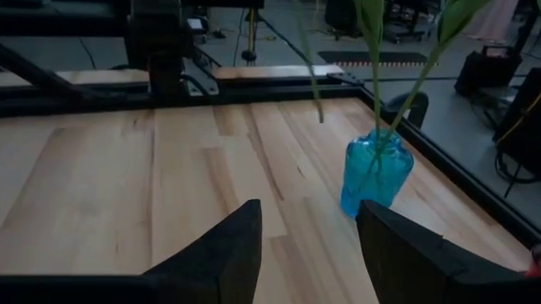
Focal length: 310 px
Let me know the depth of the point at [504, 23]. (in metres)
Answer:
4.091 m
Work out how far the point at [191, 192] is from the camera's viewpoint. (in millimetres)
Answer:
364 mm
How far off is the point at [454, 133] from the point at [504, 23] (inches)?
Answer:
121.8 in
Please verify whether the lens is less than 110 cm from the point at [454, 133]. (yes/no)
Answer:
No
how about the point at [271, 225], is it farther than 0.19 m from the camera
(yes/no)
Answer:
Yes
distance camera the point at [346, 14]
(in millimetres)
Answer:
4170 mm
